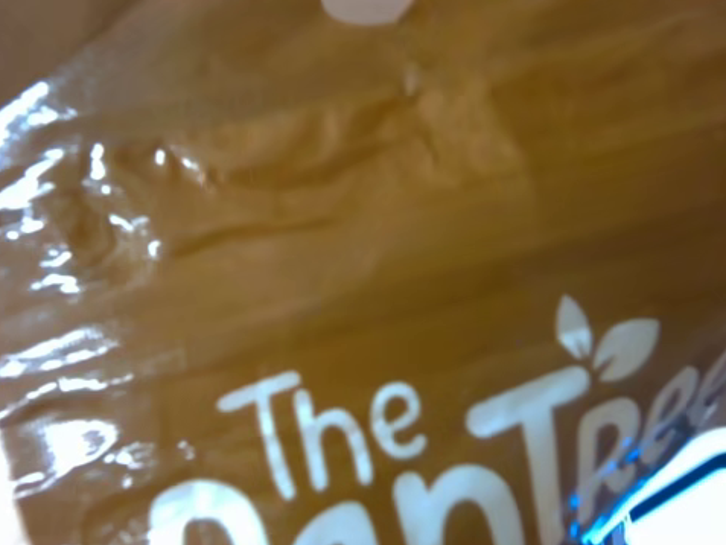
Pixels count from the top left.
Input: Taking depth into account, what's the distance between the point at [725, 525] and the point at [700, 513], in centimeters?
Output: 0.8
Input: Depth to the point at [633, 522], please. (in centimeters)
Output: 18.8
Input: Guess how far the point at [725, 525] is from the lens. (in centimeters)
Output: 16.0
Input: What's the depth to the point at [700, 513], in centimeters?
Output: 16.7
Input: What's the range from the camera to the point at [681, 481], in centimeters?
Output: 17.8
